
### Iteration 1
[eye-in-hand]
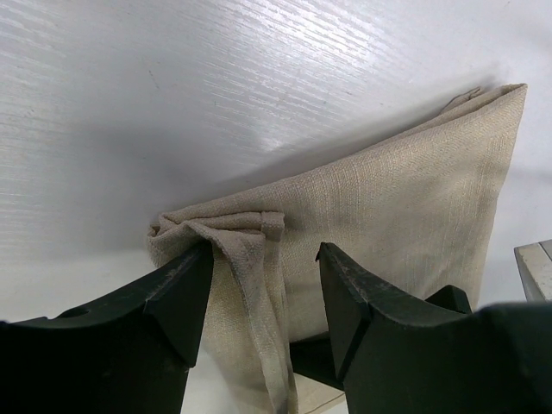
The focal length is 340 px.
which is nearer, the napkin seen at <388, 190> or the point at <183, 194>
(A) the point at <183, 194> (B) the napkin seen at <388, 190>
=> (A) the point at <183, 194>
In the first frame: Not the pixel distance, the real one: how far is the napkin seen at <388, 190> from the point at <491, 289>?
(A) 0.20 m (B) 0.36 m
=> (A) 0.20 m
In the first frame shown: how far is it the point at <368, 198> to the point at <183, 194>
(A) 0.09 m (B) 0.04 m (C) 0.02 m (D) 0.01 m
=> (A) 0.09 m

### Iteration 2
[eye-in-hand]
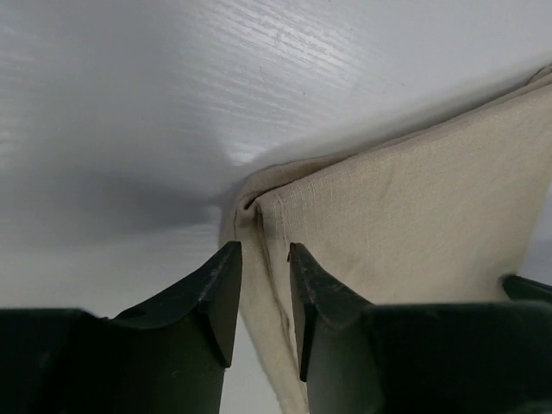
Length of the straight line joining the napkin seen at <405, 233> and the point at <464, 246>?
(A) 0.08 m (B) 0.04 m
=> (A) 0.08 m
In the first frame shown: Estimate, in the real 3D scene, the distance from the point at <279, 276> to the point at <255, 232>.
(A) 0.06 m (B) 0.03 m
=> (B) 0.03 m
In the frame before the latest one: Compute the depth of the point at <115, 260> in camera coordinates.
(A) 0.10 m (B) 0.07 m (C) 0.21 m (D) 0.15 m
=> (D) 0.15 m
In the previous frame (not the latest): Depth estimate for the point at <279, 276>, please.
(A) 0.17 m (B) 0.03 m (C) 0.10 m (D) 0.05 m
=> (A) 0.17 m
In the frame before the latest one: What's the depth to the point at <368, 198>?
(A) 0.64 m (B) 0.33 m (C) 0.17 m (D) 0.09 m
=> (C) 0.17 m
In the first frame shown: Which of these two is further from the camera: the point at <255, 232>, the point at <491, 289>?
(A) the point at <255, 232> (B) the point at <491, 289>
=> (B) the point at <491, 289>
